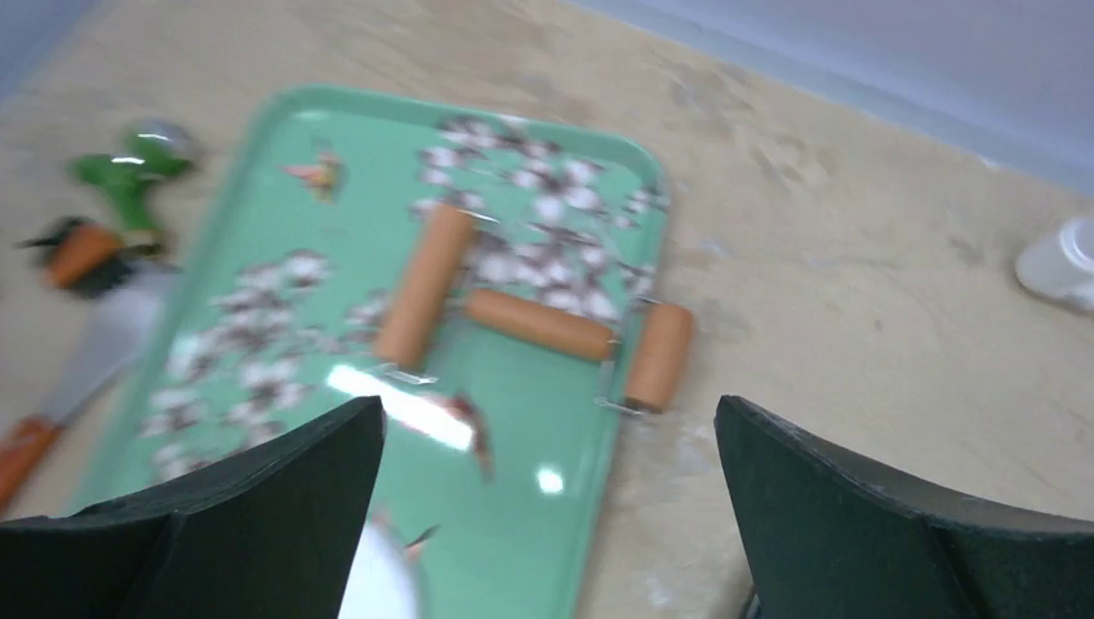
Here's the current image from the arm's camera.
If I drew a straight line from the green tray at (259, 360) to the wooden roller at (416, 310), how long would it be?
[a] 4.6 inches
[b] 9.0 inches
a
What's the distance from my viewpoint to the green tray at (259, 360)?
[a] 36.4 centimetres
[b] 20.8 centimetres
a
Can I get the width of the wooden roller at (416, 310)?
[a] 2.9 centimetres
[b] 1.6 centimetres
a
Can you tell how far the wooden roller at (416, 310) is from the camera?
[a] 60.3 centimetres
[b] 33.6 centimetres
b
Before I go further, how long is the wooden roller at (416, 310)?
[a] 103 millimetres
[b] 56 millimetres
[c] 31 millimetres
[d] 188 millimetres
a
